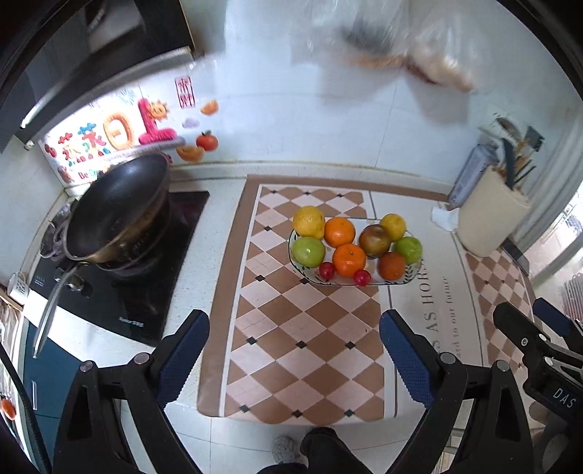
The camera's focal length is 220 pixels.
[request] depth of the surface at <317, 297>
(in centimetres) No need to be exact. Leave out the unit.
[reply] 40
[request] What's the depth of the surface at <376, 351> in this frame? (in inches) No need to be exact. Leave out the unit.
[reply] 13
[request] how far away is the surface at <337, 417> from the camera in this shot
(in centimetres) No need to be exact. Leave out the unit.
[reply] 28
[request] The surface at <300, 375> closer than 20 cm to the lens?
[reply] No.
